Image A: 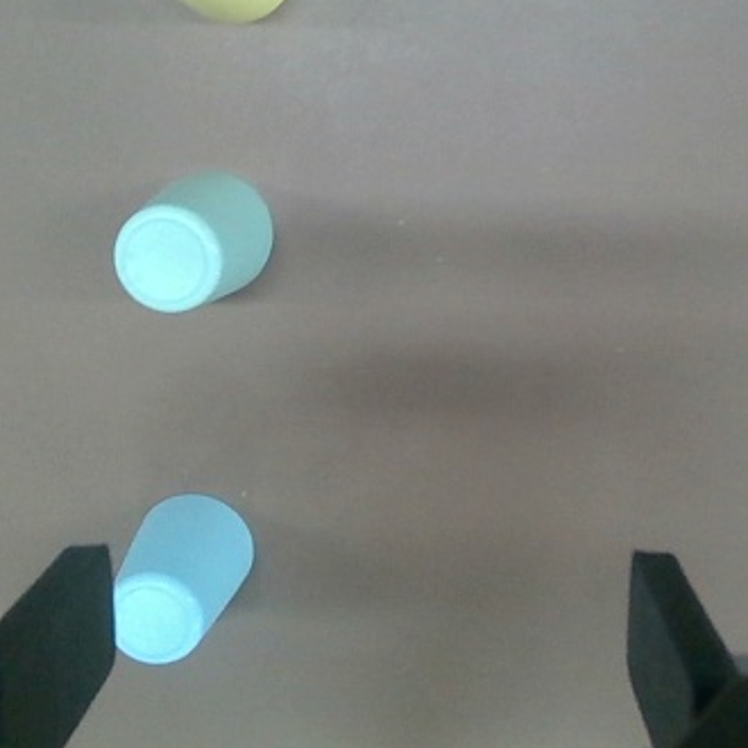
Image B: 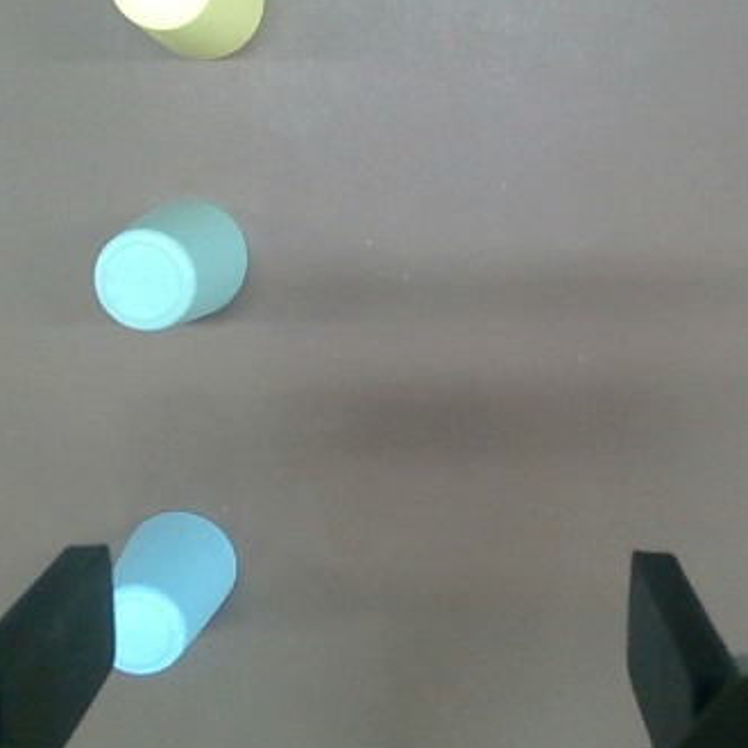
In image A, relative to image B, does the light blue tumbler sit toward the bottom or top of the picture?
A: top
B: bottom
B

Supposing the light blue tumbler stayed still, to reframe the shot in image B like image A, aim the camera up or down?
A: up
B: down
A

